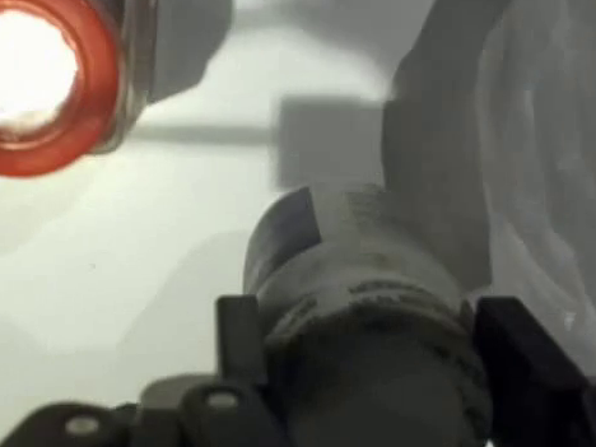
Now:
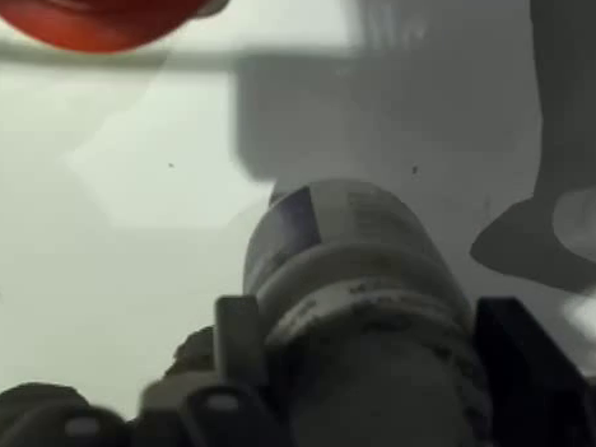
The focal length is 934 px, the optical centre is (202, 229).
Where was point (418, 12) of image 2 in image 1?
[294, 154]
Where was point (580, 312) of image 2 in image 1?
hidden
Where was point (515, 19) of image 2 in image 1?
[370, 164]
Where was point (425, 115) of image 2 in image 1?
hidden
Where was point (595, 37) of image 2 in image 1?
[434, 182]
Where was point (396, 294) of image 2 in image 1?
moved
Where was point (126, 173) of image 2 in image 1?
[55, 272]
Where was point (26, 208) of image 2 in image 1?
out of view
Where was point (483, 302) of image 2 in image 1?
on the gripper
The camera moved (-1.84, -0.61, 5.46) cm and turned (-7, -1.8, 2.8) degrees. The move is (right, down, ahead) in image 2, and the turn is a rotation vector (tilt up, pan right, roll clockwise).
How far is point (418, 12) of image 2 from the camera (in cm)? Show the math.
Match in image 1: (294, 154)
Lens distortion: small
With the camera's turn undone = (294, 154) rotated by (7, 1.8, -2.8) degrees = (319, 32)
Shift in x = 319 - 418 = -99 px
Pixels from centre = 319 - 202 = 117 px
Depth = (focal length × move right - pixels from centre × move ahead) / shift = (934 × (-1.84) - 117 × 5.46) / (-99) = (-1718.56 - 638.82) / (-99) = -2357.38 / (-99) = 23.8 cm
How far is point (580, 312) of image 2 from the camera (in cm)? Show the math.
Match in image 1: hidden, so can't triangulate
Depth by eye ≈ 27.0 cm
